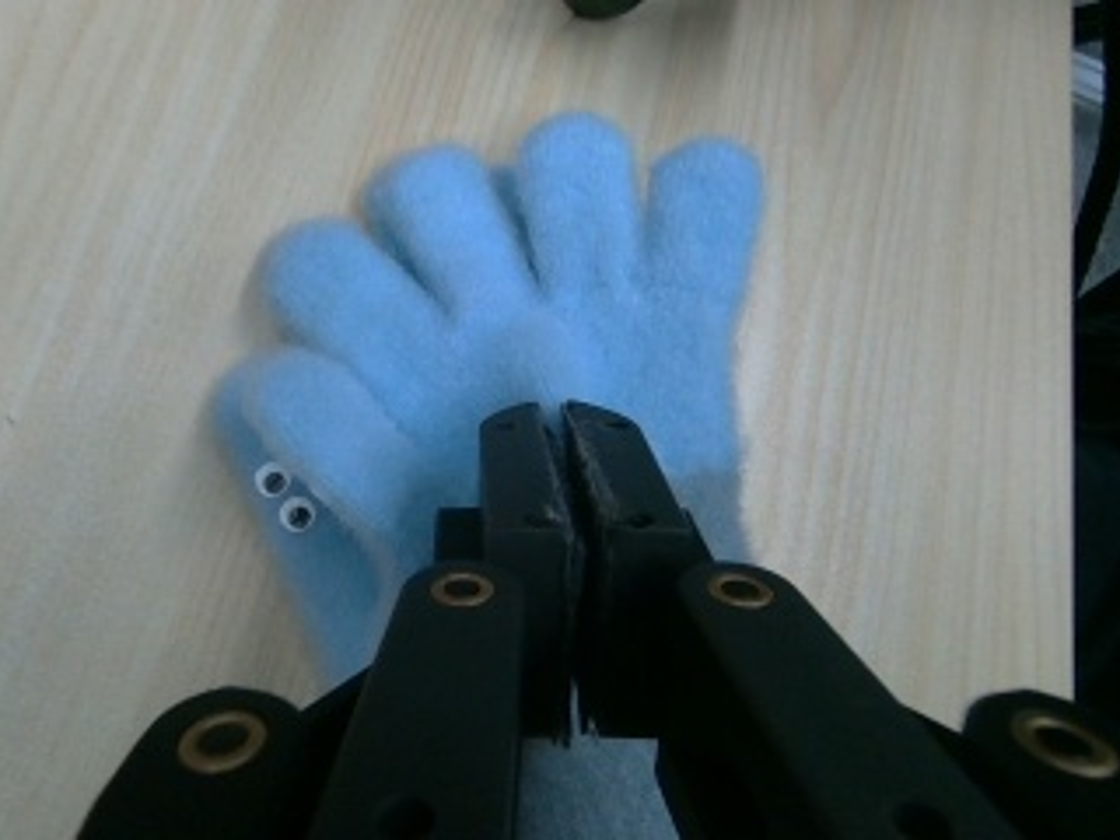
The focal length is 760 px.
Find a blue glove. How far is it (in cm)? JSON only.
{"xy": [530, 288], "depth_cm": 13.3}
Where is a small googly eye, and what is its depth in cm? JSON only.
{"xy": [299, 512], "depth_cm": 11.1}
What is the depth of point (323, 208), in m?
0.14
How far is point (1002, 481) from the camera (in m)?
0.16
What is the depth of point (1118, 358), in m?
0.28
